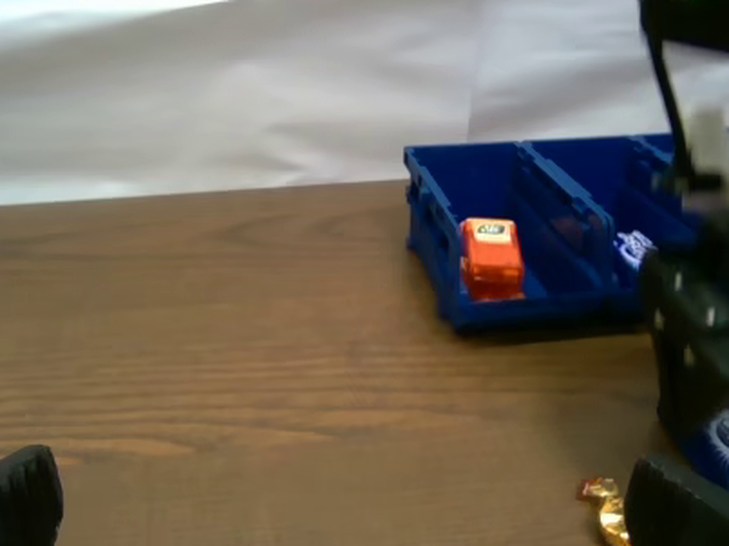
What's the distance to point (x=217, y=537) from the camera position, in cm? 27.5
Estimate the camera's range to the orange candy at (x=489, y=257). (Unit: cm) 41.3
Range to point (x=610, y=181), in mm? 527
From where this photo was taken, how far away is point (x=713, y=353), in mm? 226
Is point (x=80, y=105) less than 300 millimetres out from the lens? no
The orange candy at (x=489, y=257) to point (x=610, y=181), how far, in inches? 7.4
